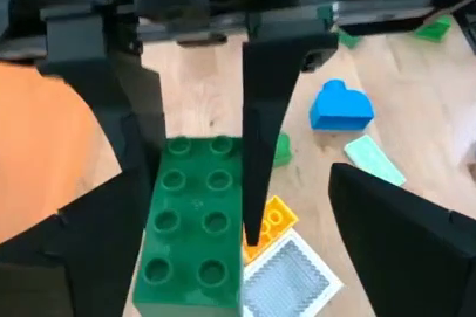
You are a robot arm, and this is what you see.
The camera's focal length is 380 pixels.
wrist cam says up or down from the tool axis for the green brick near <189, 280>? Answer: down
Looking at the image, how far left or right of the fingertips is the green brick near <189, 280>, in cm? Number only. Positive means right. Answer: -1.4
